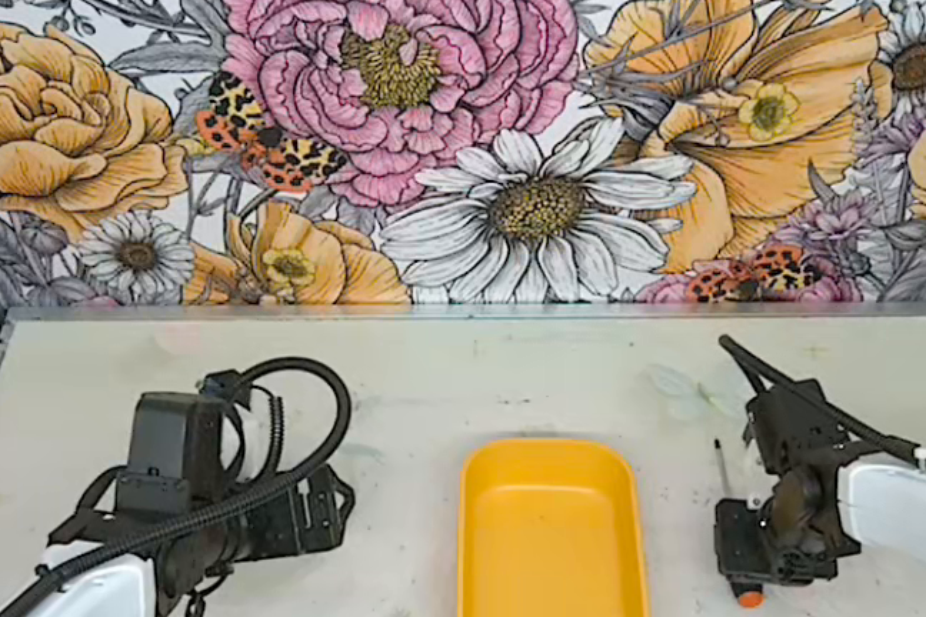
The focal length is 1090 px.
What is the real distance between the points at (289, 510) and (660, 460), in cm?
44.1
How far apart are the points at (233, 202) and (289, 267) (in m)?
0.11
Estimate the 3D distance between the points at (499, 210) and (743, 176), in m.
0.26
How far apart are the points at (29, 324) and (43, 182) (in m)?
0.19
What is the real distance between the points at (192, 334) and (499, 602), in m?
0.49
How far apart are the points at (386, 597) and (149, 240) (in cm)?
50.0
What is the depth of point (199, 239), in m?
1.20
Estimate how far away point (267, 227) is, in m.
1.19
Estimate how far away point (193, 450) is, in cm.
72.7
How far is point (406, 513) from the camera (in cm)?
107.0
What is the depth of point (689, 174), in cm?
114.0
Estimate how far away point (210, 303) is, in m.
1.28
